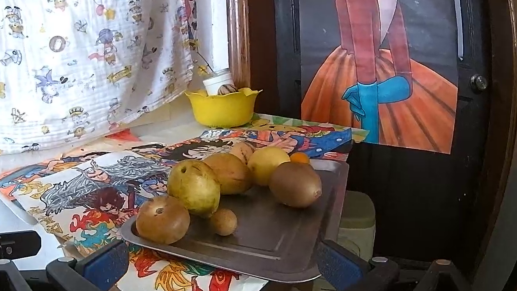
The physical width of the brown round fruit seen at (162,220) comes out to 1.9in.
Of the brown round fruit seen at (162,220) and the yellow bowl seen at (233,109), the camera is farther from the yellow bowl.
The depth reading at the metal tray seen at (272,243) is 10.2in.
